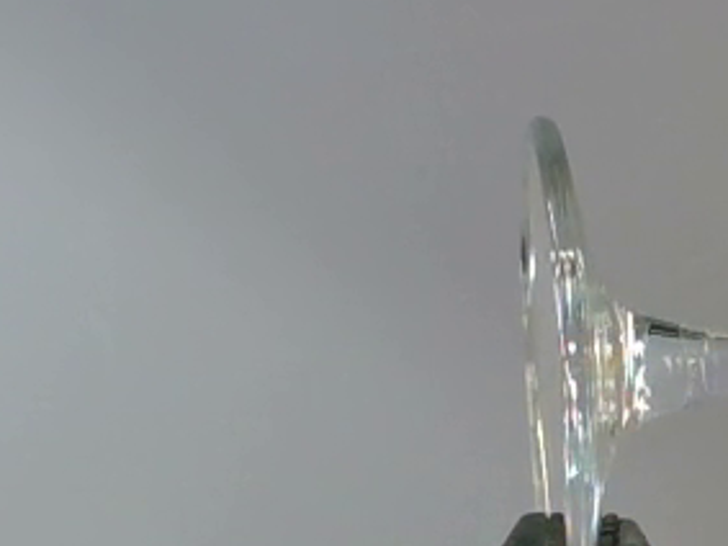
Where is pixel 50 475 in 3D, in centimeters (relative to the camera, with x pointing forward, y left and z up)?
(73.8, 18.8, -12.7)

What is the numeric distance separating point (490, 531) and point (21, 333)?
31.8cm

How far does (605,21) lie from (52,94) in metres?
0.33

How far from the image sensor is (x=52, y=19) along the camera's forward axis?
2.247 ft

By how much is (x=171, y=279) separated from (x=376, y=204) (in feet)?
0.43

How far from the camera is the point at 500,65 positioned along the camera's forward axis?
69.2 centimetres

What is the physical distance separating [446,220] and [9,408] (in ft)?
0.94

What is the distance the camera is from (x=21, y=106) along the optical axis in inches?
27.35

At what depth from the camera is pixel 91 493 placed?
741 millimetres

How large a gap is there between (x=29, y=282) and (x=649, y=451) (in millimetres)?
407

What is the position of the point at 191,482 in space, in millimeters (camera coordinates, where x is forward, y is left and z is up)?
(742, 105, -135)

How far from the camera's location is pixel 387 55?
690 mm

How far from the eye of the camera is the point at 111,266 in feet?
2.34

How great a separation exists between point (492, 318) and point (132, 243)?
0.22 m

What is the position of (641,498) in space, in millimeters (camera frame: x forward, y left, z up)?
(755, -194, -157)

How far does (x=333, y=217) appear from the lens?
709mm

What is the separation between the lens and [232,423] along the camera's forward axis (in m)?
0.73

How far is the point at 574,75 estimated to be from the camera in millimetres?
694
